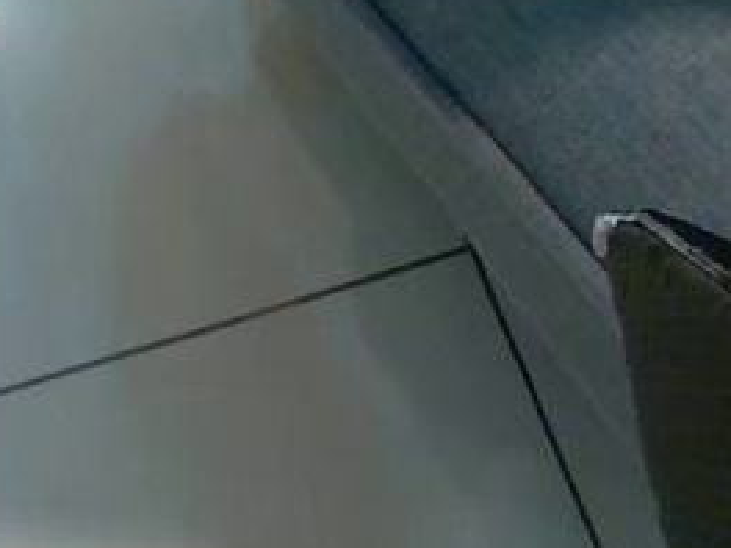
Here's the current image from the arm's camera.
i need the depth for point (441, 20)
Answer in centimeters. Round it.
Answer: 27 centimeters.
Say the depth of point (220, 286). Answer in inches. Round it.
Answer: 25 inches.
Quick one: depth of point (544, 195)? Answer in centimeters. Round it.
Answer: 27 centimeters.
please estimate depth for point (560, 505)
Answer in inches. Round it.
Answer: 24 inches.
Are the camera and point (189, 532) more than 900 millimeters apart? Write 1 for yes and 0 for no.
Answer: 0
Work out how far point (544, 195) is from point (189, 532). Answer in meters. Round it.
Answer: 0.38 meters.
